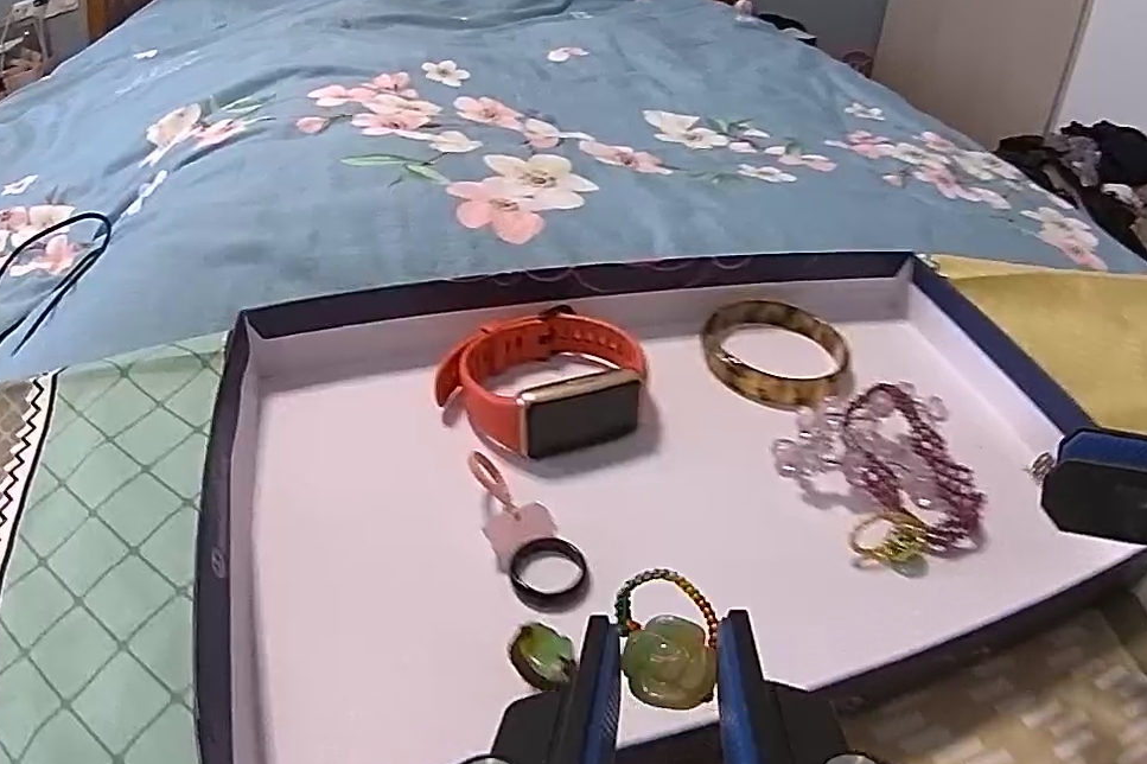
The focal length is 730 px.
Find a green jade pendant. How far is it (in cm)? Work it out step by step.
Pixel: (666, 657)
Opposite edges: (668, 616), (668, 708)
Span in pixels = 708 − 616 = 92 px
Real span ≈ 1.7 cm
Depth = focal length × real span ÷ span in pixels = 730 × 1.7 ÷ 92 = 13.5 cm
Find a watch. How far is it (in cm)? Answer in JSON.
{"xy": [599, 406], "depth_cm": 23.4}
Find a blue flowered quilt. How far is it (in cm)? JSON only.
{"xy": [480, 95], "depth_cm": 74.0}
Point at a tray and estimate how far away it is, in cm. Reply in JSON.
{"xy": [356, 609], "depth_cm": 18.5}
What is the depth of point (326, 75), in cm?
66.9
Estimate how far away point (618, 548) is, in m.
0.214
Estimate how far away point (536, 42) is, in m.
1.051
